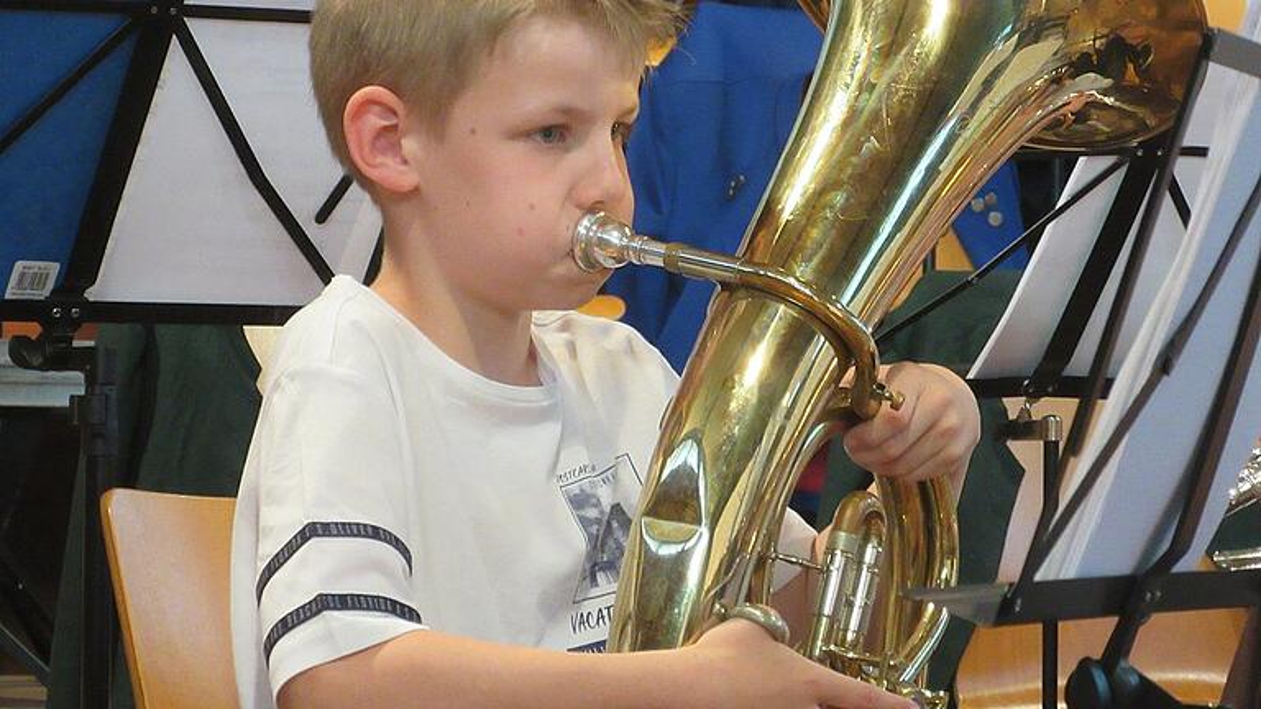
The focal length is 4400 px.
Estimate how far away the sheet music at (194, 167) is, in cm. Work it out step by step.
Edge pixels: (112, 226), (380, 224)
True size ≈ 21.5 cm
Apparent size = √((380 − 112)² + (226 − 224)²) = 268 px
Distance = focal length × true size / apparent size = 4400 × 21.5 / 268 = 353.0 cm
